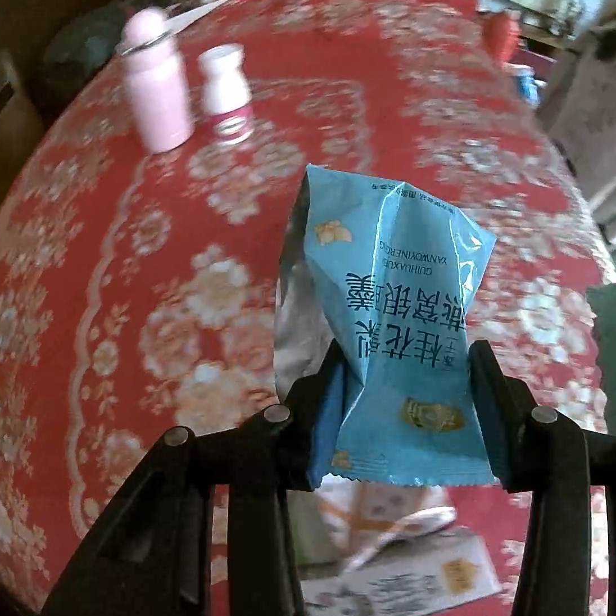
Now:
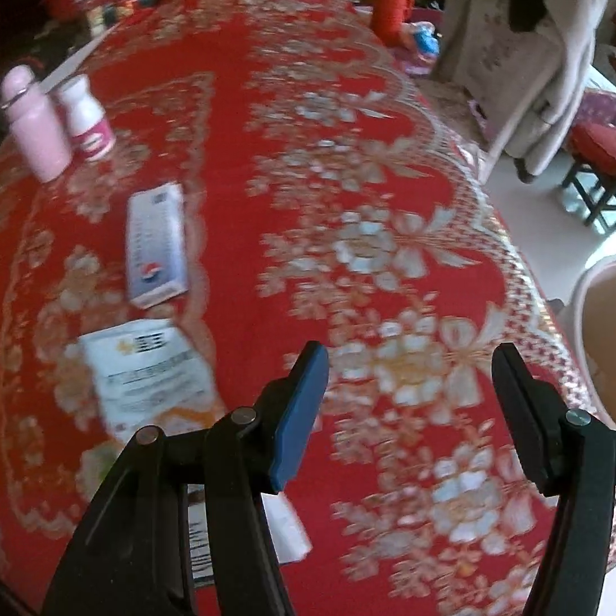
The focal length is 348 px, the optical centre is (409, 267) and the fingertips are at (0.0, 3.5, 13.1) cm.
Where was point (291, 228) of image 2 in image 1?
[481, 289]
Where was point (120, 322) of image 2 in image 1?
[274, 352]
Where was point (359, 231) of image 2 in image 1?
[537, 303]
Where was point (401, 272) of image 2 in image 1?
[569, 347]
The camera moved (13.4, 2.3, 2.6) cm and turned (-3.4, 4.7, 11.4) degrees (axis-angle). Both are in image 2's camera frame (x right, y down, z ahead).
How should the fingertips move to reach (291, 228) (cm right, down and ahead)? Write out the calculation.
In image 1: (481, 289)
Lens distortion: small
Corrected for the turn = (481, 289) rotated by (3.4, -4.7, -11.4) degrees = (453, 257)
Parallax in x = 453 - 291 = 162 px
Pixels from centre = 453 - 409 = 44 px
Depth = (focal length * move right - pixels from centre * move ahead) / parallax = (348 * 13.4 - 44 * 2.6) / 162 = (4663.2 - 114.4) / 162 = 4548.8 / 162 = 28.1 cm
Right of the camera: about -10.0 cm
Down from the camera: about -3.3 cm
Offset = (right, down, depth) - fingertips = (-10.0, -3.3, 28.1) - (0.0, 3.5, 13.1) = (-10.0, -6.8, 15.0) cm
Between the fingers? no
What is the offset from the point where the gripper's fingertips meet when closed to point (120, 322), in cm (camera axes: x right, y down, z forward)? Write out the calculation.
In image 1: (274, 352)
Lens distortion: too large to triangulate
Depth: about 20.2 cm
Right of the camera: about -23.0 cm
Down from the camera: about 4.4 cm
Offset = (right, down, depth) - fingertips = (-23.0, 4.4, 20.2) - (0.0, 3.5, 13.1) = (-23.0, 0.9, 7.1) cm
Between the fingers? no
